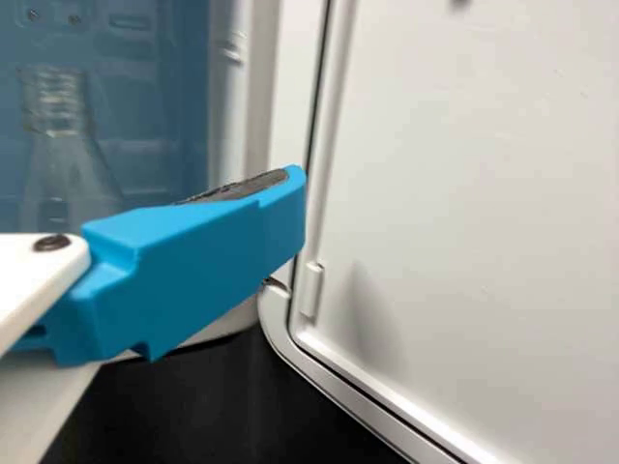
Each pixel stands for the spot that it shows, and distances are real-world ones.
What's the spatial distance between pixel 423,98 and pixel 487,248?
~2.6 inches

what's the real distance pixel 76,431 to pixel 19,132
~10.6 inches

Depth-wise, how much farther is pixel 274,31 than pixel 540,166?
~2.6 inches

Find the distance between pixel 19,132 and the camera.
~14.4 inches

